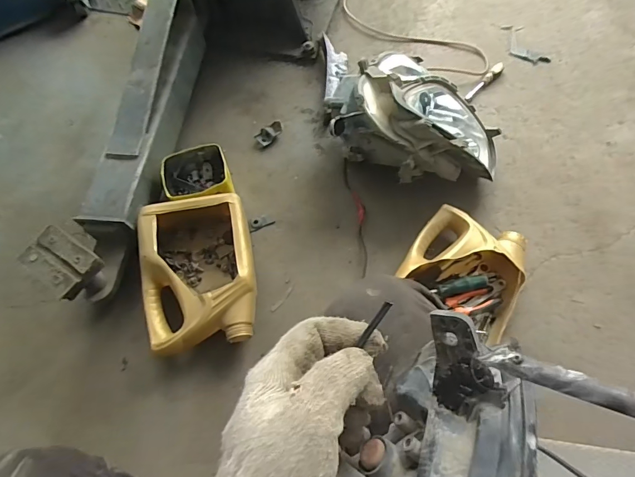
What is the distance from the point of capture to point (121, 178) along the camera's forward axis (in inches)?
30.96

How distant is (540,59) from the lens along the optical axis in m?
1.07

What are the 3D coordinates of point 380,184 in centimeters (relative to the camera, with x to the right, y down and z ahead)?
(14.6, -12.4, 90.9)

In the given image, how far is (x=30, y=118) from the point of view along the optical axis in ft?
3.45

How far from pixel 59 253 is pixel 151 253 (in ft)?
0.47

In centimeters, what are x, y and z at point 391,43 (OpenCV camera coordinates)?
(21.0, -55.4, 112.1)

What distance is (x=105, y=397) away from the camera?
0.73 meters

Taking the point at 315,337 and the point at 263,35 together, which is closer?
the point at 315,337

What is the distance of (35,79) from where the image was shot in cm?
108.1

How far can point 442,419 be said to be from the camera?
0.760ft

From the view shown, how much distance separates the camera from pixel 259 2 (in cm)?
105.0

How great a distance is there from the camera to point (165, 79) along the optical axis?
895 mm

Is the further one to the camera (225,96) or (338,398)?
(225,96)

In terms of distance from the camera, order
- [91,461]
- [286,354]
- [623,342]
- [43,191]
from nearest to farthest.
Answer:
[286,354] → [91,461] → [623,342] → [43,191]

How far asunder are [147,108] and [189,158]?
0.13m

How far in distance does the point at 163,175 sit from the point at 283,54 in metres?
0.52

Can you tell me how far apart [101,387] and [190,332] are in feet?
0.73

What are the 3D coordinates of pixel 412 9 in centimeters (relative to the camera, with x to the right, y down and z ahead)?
(29.1, -70.1, 121.0)

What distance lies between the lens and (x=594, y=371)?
723 millimetres

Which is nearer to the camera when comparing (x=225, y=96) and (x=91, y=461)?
(x=91, y=461)

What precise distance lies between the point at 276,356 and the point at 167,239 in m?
0.72

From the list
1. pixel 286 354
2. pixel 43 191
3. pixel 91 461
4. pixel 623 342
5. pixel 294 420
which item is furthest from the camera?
pixel 43 191

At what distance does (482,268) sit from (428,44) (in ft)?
2.24
